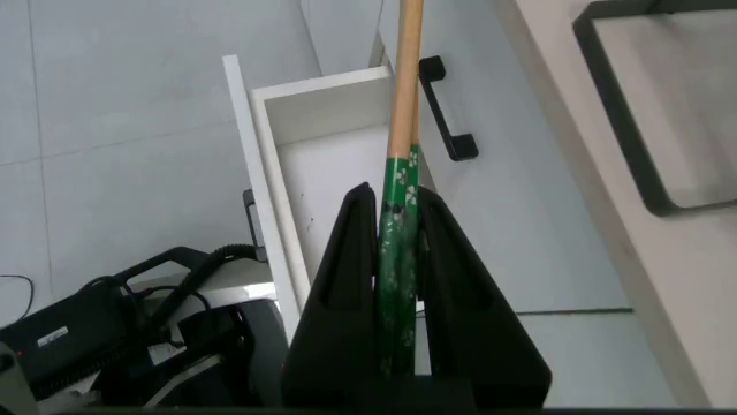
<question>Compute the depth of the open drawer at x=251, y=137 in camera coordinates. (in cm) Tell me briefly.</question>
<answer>Looks like 42.3cm.</answer>
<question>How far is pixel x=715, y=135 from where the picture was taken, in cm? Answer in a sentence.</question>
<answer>It's about 18.5cm away.</answer>
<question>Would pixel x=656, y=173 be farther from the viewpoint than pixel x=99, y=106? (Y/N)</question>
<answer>N</answer>
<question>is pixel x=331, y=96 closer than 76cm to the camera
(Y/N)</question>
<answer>Y</answer>
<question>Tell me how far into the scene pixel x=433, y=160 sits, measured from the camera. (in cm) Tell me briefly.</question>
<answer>About 39.7cm from the camera.</answer>
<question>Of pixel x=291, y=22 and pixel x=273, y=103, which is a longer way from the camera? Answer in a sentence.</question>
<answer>I think pixel x=291, y=22.</answer>
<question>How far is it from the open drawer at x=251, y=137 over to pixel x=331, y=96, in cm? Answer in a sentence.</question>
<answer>It comes to 13.3cm.</answer>
